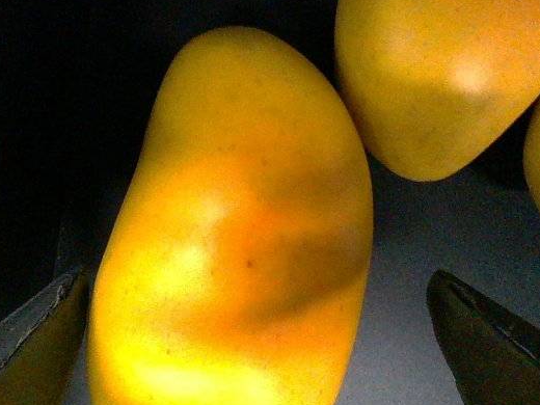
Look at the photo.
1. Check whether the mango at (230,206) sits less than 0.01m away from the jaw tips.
no
